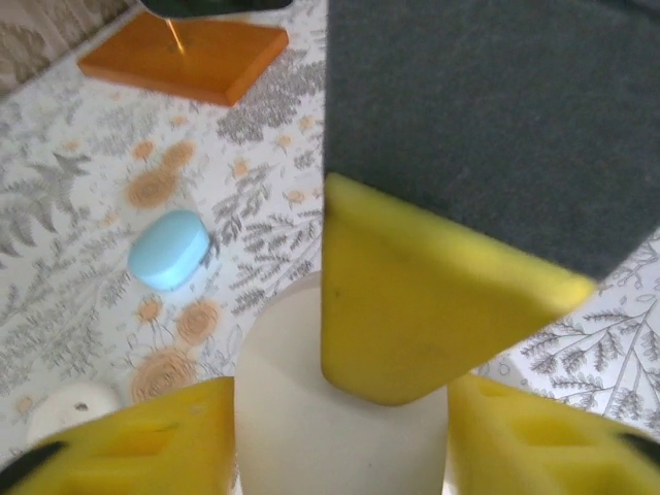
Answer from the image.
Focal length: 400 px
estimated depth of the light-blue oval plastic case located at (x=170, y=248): 274 millimetres.
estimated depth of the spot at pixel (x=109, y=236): 320 millimetres.
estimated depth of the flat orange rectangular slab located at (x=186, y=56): 433 millimetres.
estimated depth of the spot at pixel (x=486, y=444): 64 millimetres.
